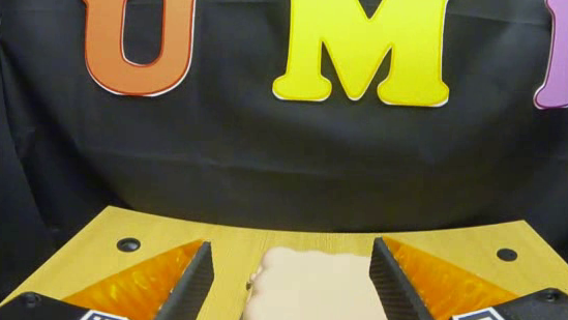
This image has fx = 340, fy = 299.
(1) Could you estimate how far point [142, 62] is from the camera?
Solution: 57.9 cm
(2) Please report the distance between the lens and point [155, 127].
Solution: 62.8 cm
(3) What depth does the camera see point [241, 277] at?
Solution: 56.7 cm
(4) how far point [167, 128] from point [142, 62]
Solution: 15.9 cm
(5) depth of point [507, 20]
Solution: 45.9 cm
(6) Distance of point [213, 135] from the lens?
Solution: 62.2 cm
